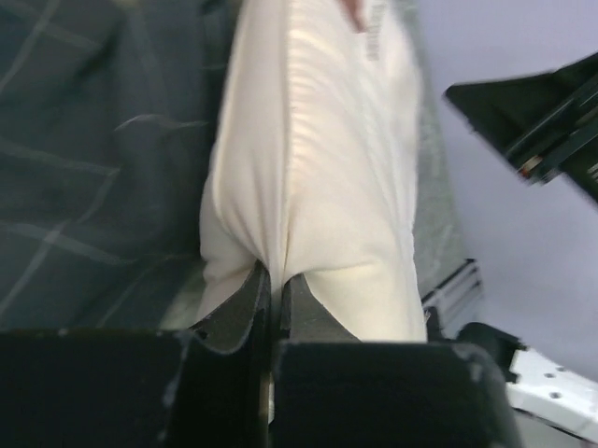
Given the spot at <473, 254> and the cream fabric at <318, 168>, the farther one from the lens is the spot at <473, 254>.
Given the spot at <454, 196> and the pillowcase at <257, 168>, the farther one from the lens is the spot at <454, 196>.
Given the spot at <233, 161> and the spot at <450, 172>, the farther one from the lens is the spot at <450, 172>.
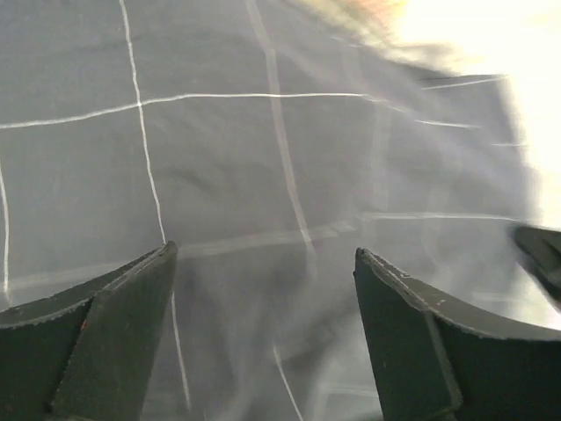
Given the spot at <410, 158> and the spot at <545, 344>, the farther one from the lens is the spot at <410, 158>.
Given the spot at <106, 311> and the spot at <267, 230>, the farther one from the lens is the spot at <267, 230>.
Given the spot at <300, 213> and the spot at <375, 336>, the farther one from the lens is the spot at <300, 213>.
